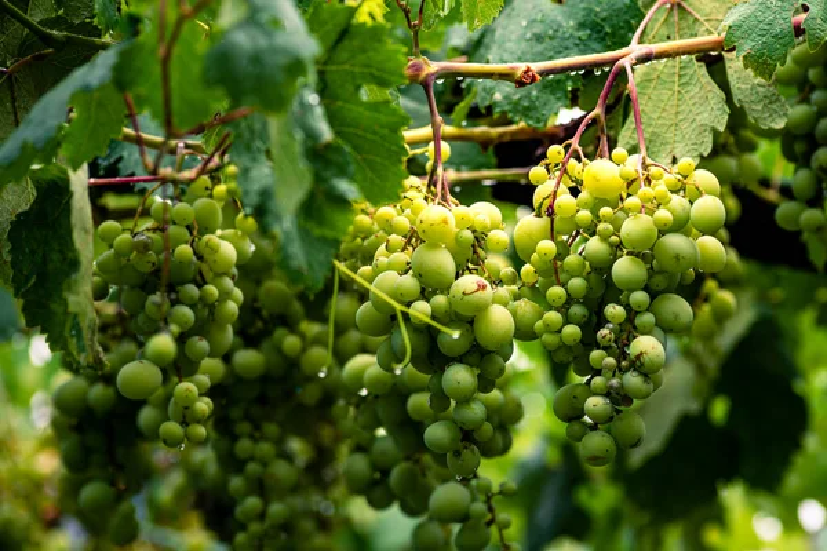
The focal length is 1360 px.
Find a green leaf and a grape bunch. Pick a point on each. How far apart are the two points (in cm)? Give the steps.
Green leaf: pixel (58, 265), depth ≈ 56.2 cm
Grape bunch: pixel (433, 362), depth ≈ 55.6 cm
Gap across the image ≈ 16.0 cm
Depth gap = 56.2 - 55.6 = 0.6 cm
Total distance = √(gap across the image² + depth gap²) = √(16.0² + 0.6²) = 16.0 cm
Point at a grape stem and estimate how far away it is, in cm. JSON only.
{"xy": [393, 302], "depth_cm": 53.6}
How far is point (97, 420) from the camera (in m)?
0.736
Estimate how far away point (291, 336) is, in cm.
72.1
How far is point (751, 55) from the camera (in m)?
0.619
